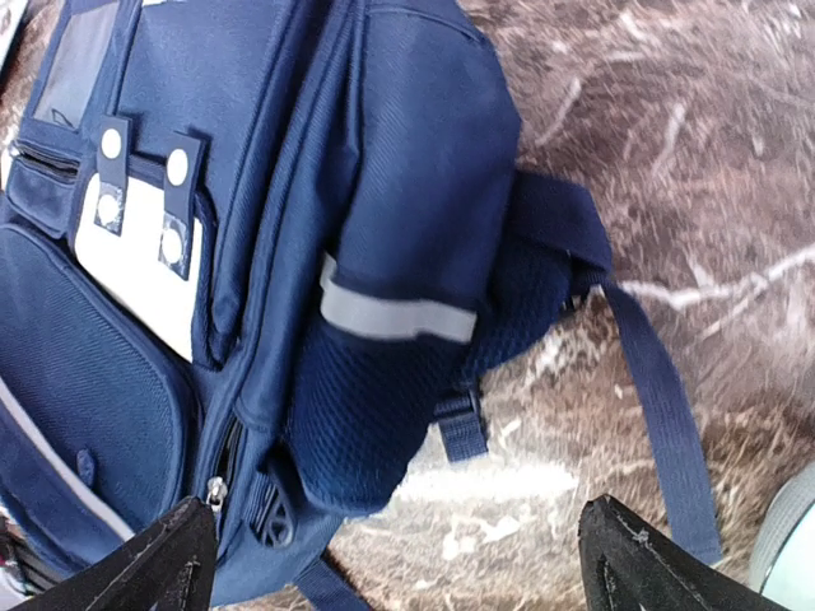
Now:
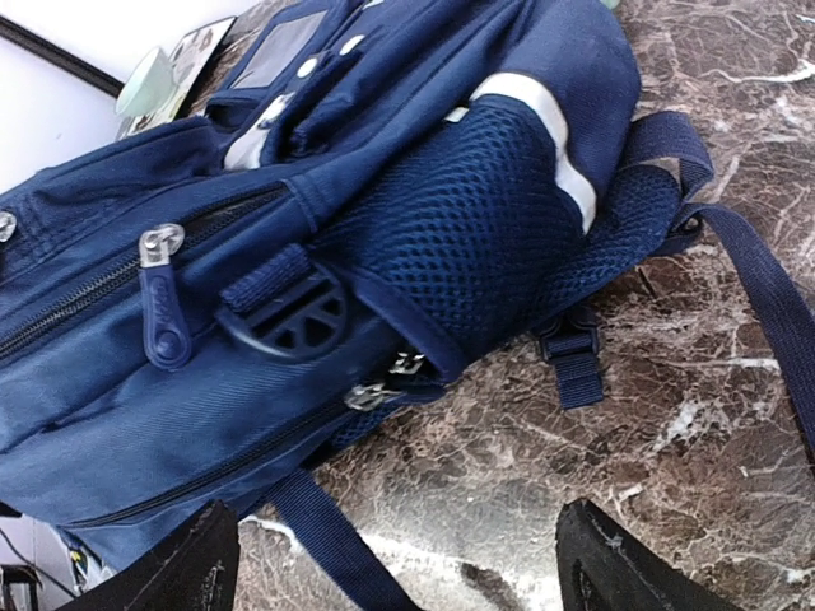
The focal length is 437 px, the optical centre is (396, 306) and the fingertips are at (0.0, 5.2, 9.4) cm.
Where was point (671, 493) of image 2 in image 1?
[551, 421]
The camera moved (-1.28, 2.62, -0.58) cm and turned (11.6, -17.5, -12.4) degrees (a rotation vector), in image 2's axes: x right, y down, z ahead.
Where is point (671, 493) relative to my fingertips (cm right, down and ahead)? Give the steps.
In image 1: (551, 421)
Lens distortion: too large to triangulate
Depth ~ 14.9 cm
Right of the camera ~ 11.8 cm
Down from the camera ~ 8.0 cm
From the fingertips = (right, down, depth) - fingertips = (11.8, 8.0, 14.9) - (0.0, 5.2, 9.4) = (11.8, 2.8, 5.5) cm
If I closed now, would that point be between the fingertips? no
